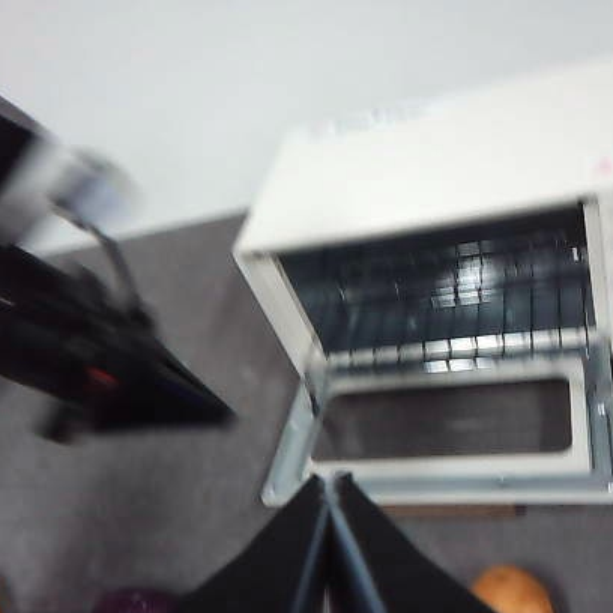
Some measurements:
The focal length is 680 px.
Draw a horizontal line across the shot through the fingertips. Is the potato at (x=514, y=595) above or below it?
below
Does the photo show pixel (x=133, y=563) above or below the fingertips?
below
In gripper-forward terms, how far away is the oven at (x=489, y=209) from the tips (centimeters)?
around 38.9 cm
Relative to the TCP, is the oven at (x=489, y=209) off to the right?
yes
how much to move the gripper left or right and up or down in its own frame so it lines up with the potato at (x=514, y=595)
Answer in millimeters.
right: 120 mm; down: 239 mm
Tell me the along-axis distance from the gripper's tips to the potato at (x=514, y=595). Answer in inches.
around 9.8 in
